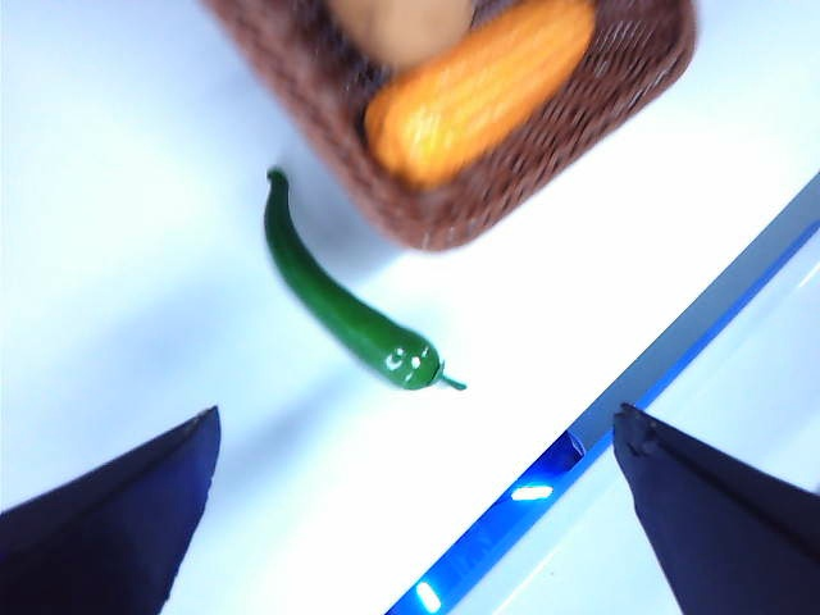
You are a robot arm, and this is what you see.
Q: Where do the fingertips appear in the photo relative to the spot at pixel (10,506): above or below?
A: above
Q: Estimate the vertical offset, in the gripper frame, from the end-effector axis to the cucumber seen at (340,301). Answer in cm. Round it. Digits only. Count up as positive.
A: -3
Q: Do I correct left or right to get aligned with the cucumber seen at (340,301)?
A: left
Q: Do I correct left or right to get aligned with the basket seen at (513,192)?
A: right
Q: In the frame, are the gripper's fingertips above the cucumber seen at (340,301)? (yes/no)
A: no
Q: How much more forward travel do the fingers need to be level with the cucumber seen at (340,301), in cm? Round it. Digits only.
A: 17
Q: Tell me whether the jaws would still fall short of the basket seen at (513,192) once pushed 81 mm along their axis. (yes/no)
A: yes
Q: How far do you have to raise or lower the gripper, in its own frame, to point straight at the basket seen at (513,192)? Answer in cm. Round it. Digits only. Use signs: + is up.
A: 3
